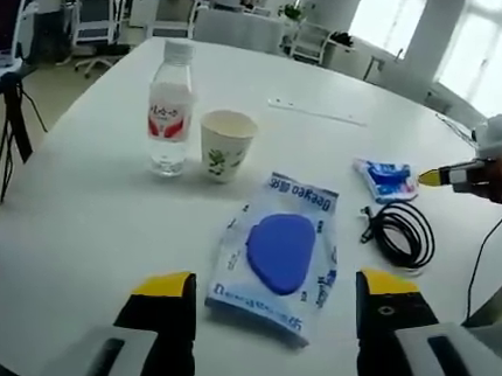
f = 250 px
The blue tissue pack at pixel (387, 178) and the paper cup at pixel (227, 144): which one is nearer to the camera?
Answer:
paper cup
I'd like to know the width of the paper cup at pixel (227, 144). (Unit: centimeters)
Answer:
6.3
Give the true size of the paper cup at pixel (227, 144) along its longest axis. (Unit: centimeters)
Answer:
9.0
